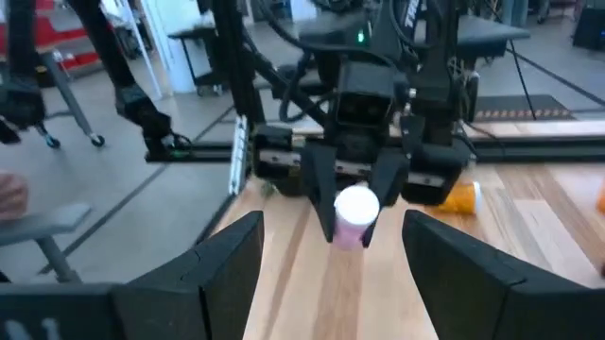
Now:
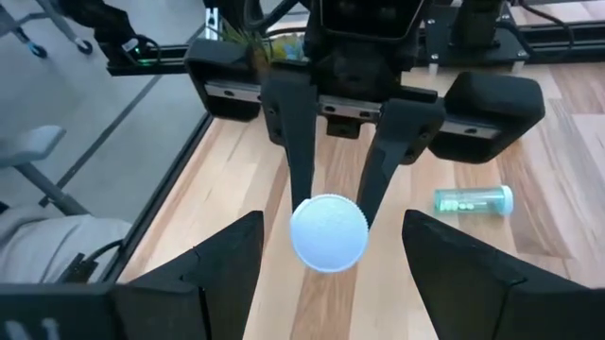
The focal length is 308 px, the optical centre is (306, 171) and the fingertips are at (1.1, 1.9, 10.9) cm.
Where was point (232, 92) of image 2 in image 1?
[277, 157]
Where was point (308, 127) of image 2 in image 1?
[330, 175]
